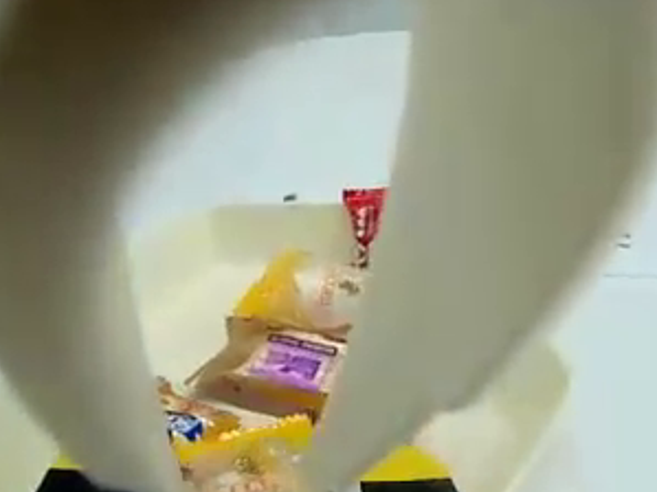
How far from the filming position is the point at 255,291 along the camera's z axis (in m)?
0.212

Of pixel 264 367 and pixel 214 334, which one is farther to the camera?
pixel 214 334

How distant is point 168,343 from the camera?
207 millimetres

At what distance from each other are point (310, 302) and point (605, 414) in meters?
0.135

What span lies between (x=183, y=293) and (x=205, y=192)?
0.144 meters

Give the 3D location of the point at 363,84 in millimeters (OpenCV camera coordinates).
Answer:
(47, -191, 530)

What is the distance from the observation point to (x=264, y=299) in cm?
20.6

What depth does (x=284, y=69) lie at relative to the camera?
25.99 inches

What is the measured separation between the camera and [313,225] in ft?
0.792

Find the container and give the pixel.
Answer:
(513,409)

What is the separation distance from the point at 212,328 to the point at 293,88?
42.5 cm

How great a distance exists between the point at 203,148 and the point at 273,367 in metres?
0.324

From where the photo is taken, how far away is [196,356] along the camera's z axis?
198 millimetres

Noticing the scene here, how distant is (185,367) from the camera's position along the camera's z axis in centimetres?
19.3

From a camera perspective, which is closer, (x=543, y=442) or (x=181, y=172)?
(x=543, y=442)

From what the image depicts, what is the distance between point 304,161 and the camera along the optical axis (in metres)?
0.377

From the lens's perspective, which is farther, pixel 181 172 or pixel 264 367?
pixel 181 172

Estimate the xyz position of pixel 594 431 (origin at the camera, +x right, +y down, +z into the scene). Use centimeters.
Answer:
(10.5, 7.1, 14.7)
